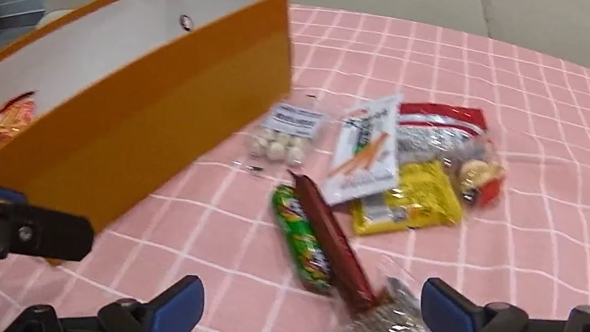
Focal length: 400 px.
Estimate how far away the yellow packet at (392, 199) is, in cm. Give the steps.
True span ≈ 8.4 cm
Edge pixels: (350, 204), (455, 192)
Apparent span = √((455 − 350)² + (204 − 192)²) = 106 px
Distance from the camera = focal length × true span ÷ apparent span = 400 × 8.4 ÷ 106 = 31.7 cm
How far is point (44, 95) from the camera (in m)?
0.37
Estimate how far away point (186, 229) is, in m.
0.29
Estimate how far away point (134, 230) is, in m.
0.29
